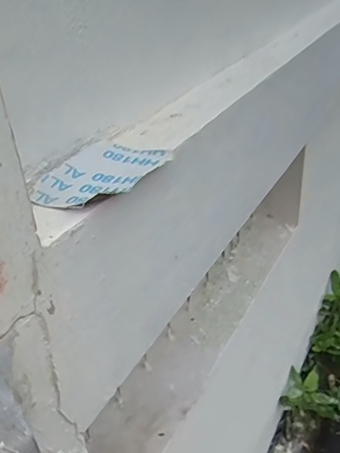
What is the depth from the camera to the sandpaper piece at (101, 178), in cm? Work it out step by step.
Edges: (30, 197), (172, 151)
Actual size across the view ≈ 11.1 cm
Size in pixels = √((172 − 30)² + (197 − 151)²) = 149 px
Focal length ≈ 450 px
Distance from the camera = focal length × actual size / size in pixels = 450 × 11.1 / 149 = 33.5 cm
